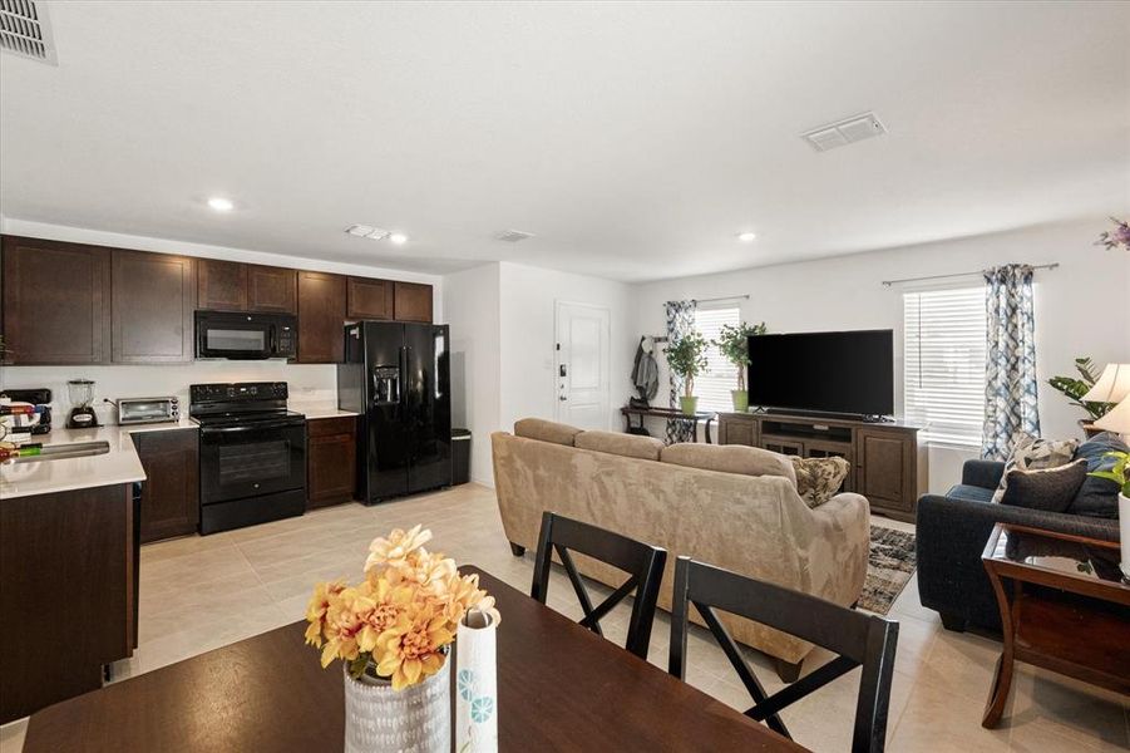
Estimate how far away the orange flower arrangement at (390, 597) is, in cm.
73.0
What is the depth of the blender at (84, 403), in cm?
404.7
